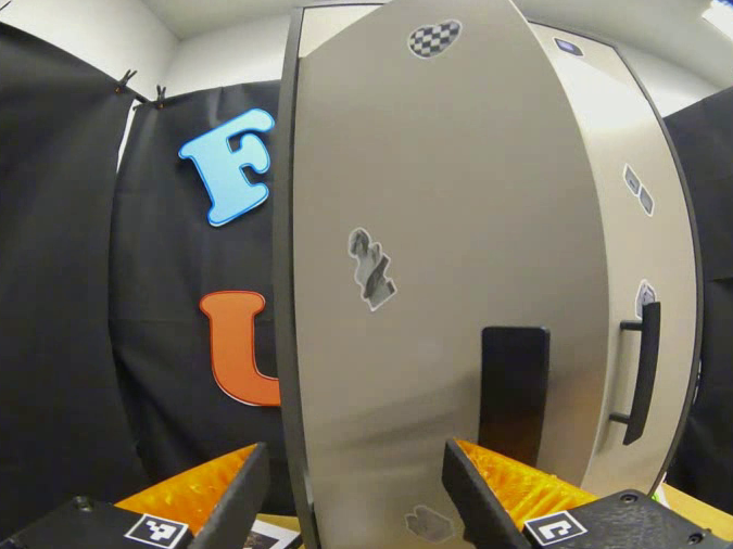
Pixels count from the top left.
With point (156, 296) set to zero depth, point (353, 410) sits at -0.505 m.
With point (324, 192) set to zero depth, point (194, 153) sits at 0.537 m.
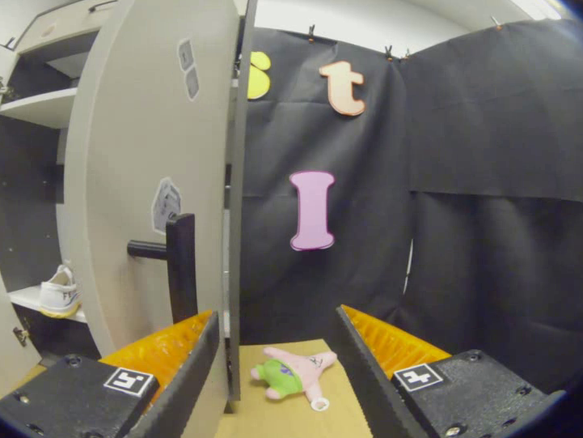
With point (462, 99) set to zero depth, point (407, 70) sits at 0.217 m.
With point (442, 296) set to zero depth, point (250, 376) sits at -0.172 m.
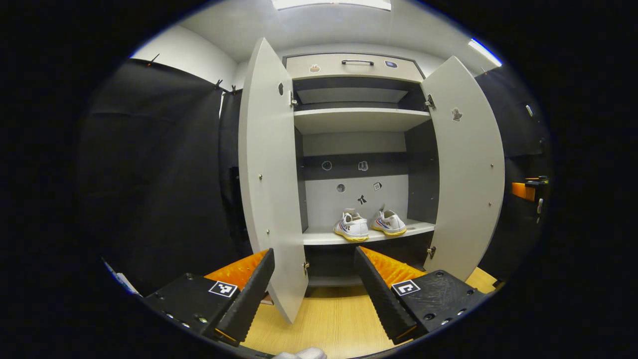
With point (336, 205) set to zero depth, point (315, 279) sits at -0.193 m.
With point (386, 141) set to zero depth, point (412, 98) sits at -0.213 m.
